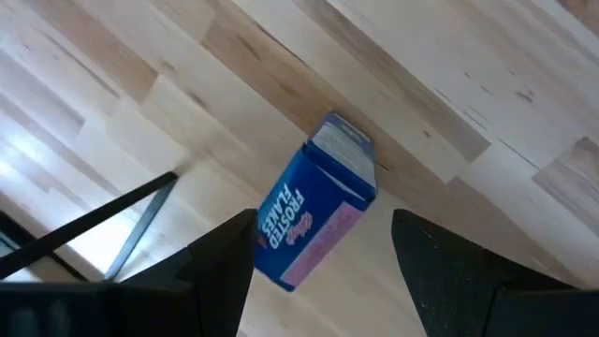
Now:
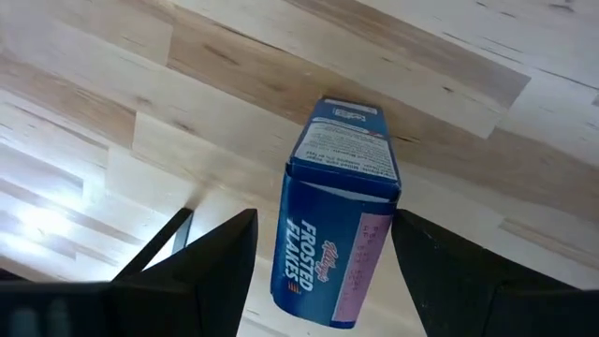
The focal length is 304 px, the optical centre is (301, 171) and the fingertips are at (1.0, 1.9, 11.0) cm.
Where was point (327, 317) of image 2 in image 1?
[277, 275]
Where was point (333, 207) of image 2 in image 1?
[325, 188]
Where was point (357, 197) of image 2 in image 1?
[345, 188]
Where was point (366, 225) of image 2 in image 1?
[342, 211]
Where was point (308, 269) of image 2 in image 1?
[282, 229]
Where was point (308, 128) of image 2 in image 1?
[321, 127]
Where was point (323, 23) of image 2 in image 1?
[343, 52]
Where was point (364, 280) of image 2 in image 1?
[320, 254]
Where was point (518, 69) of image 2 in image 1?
[483, 134]
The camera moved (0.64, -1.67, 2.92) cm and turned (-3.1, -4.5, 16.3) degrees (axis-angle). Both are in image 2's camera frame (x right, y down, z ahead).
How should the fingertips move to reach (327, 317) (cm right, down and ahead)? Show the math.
Same point in image 1: (277, 275)
Lens distortion: small
Without the rotation = (277, 275) rotated by (3.1, 4.5, -16.3) degrees = (328, 256)
Parallax in y = 256 - 317 = -61 px
Pixels from centre = 256 - 171 = 85 px
Depth = (focal length * move down - pixels from centre * move ahead) / parallax = (304 * (-1.67) - 85 * 2.92) / (-61) = (-507.68 - 248.2) / (-61) = -755.88 / (-61) = 12.4 cm
Right of the camera = (x - centre x) * depth / focal length = (327 - 301) * 12.4 / 304 = 1.1 cm
Down from the camera = (y - centre y) * depth / focal length = (317 - 171) * 12.4 / 304 = 6.0 cm
From the fingertips = (right, down, depth) - fingertips = (1.1, 6.0, 12.4) - (1.0, 1.9, 11.0) = (0.1, 4.1, 1.4) cm
Between the fingers? no
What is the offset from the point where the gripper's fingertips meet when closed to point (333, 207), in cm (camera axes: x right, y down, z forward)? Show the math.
Same point in image 1: (325, 188)
Lens distortion: small
Without the rotation = (325, 188) rotated by (3.1, 4.5, -16.3) degrees = (350, 161)
Parallax in y = 161 - 207 = -46 px
Pixels from centre = 161 - 171 = -10 px
Depth = (focal length * move down - pixels from centre * move ahead) / parallax = (304 * (-1.67) - (-10) * 2.92) / (-46) = (-507.68 - (-29.2)) / (-46) = -478.48 / (-46) = 10.4 cm
Right of the camera = (x - centre x) * depth / focal length = (333 - 301) * 10.4 / 304 = 1.1 cm
Down from the camera = (y - centre y) * depth / focal length = (207 - 171) * 10.4 / 304 = 1.2 cm
From the fingertips = (right, down, depth) - fingertips = (1.1, 1.2, 10.4) - (1.0, 1.9, 11.0) = (0.1, -0.7, -0.6) cm
Between the fingers? yes
